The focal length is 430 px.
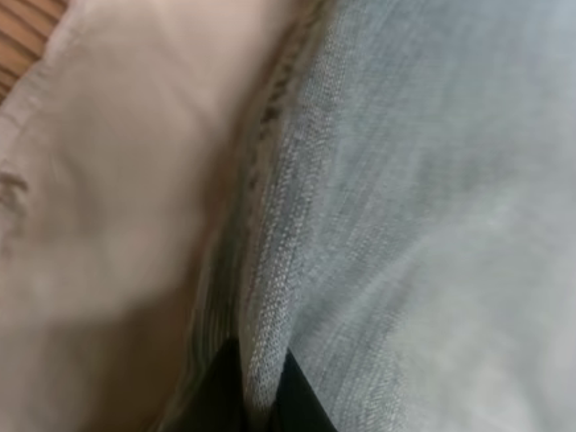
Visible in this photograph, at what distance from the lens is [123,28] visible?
13.5 cm

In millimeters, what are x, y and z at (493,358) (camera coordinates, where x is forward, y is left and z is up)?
(153, -71, -50)

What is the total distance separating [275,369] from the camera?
0.256 feet

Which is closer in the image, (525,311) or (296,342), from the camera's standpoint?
(296,342)

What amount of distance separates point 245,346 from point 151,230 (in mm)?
60

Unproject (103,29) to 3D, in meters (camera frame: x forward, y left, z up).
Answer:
(0.133, 0.060, 0.060)

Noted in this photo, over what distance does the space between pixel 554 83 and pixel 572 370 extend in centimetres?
10.2

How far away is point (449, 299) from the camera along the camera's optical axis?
0.150 meters

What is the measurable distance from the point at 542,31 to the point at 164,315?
0.158 m

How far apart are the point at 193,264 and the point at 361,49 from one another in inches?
3.42

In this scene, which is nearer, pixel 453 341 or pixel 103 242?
pixel 103 242

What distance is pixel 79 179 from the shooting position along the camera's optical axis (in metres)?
0.128

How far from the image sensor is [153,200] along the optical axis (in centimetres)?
13.3

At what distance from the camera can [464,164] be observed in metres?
0.147

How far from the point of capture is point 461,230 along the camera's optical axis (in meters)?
0.148

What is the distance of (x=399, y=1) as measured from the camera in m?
0.141

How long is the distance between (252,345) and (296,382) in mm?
19

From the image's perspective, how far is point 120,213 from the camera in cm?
13.0

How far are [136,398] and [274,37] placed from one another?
0.397 feet

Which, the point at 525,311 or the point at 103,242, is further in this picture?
the point at 525,311

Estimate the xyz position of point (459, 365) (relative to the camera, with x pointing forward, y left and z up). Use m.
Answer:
(0.150, -0.058, -0.051)
